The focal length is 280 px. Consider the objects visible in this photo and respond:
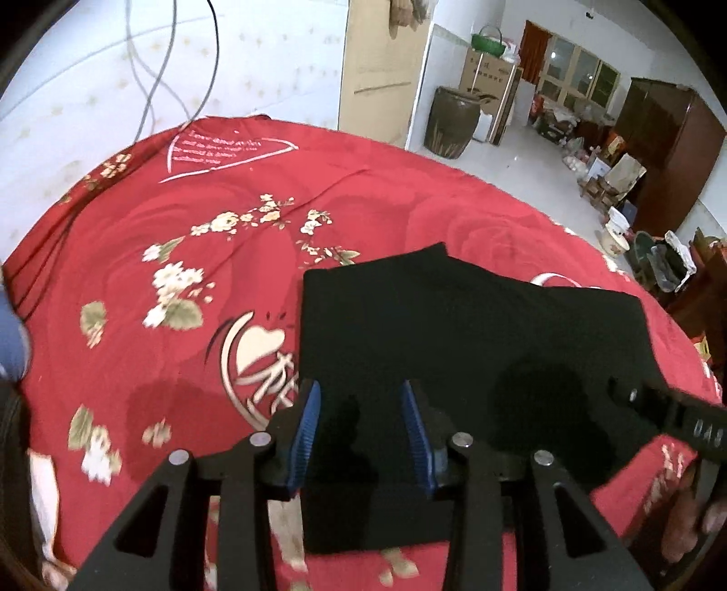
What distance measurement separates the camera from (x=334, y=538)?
0.381 feet

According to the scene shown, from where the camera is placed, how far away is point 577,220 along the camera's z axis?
1.560 metres

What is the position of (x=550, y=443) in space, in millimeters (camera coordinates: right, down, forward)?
(138, 94, 150)

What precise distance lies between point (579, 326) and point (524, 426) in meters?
0.130

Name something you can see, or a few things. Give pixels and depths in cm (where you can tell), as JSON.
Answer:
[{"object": "brown jar", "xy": [450, 123], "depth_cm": 142.3}, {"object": "white wall", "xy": [150, 68]}, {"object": "red flowered bedspread", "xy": [182, 227], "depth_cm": 23.9}, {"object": "dark wardrobe", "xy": [668, 150]}]

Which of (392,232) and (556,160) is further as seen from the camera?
(556,160)

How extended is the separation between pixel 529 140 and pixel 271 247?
12.741ft

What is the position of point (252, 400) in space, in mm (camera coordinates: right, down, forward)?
(-68, 57, 165)

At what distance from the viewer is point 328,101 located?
2.172 ft

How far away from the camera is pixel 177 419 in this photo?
0.148 m

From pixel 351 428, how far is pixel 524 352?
0.144 m

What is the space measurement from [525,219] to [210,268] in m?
0.402

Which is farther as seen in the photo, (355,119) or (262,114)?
(355,119)

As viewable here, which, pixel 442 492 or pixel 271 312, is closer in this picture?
pixel 442 492

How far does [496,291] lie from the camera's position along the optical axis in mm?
213

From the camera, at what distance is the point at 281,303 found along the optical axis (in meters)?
0.206

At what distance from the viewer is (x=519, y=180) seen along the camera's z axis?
1702 mm

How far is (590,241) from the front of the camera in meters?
1.436
